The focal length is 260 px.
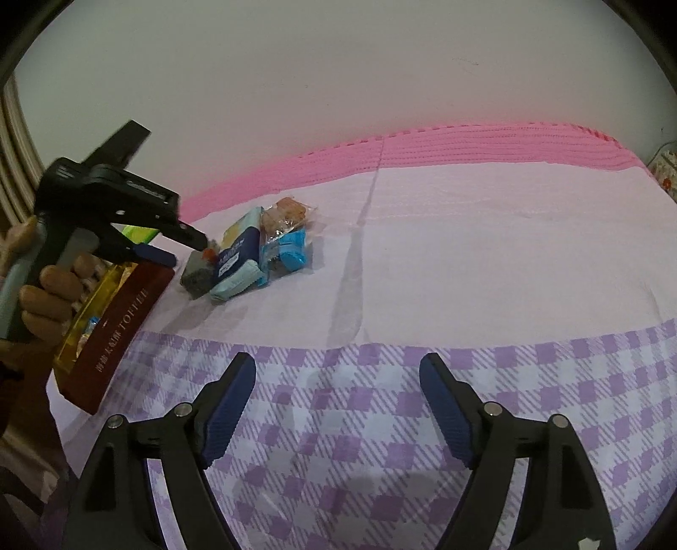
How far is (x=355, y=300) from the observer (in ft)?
0.573

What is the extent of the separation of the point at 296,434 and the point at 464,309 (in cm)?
11.9

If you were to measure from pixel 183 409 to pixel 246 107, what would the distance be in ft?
1.659

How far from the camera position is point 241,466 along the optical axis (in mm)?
114

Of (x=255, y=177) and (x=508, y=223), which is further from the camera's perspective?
(x=255, y=177)

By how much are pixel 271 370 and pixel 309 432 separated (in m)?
0.050

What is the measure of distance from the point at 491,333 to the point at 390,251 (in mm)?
100

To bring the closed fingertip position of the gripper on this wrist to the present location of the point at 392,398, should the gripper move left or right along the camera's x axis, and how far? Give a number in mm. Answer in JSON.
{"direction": "right", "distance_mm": 27}

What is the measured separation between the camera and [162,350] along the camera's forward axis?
201 millimetres

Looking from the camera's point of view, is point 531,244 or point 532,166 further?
point 532,166

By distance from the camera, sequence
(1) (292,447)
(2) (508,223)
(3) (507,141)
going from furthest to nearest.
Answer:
(3) (507,141) > (2) (508,223) > (1) (292,447)

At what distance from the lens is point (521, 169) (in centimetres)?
22.7

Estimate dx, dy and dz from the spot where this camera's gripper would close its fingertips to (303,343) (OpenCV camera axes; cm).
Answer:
(-2.2, 0.0, 3.4)

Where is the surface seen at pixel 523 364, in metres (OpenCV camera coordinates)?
(0.099, 0.041, 0.107)

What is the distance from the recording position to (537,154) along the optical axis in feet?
0.792

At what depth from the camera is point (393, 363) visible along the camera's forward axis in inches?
5.27

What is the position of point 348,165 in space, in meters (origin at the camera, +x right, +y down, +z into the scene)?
(0.017, -0.176, 0.349)

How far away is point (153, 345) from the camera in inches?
8.25

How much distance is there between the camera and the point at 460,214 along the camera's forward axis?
20.4 cm

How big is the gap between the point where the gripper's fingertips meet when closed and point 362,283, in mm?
69

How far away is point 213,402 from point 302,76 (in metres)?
0.474

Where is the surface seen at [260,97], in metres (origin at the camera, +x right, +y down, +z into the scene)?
(-0.137, -0.345, 0.368)

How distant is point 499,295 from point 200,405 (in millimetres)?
166

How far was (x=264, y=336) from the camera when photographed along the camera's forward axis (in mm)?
177

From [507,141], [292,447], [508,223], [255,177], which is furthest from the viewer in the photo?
[255,177]

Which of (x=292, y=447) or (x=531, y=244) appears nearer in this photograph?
(x=292, y=447)

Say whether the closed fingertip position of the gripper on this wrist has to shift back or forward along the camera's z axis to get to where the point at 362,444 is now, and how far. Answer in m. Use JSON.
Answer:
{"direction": "back", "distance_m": 0.021}
